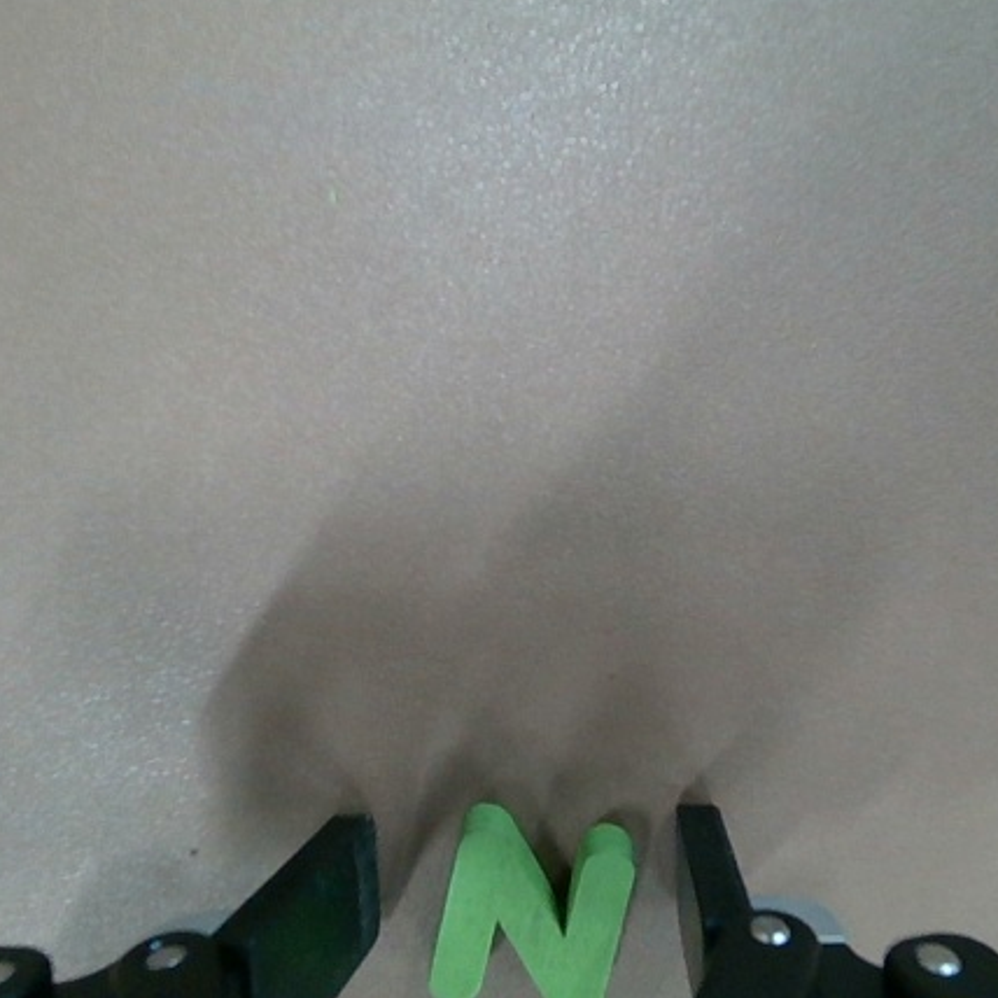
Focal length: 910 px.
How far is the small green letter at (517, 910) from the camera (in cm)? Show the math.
Actual size ≈ 2.9 cm
Endpoints: (449, 895), (620, 933)
Apparent size = √((620 - 449)² + (933 - 895)²) = 175 px
Depth = focal length × actual size / apparent size = 910 × 2.9 / 175 = 15.1 cm
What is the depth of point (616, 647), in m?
0.15
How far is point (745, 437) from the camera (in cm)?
14.4
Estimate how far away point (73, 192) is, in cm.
13.1
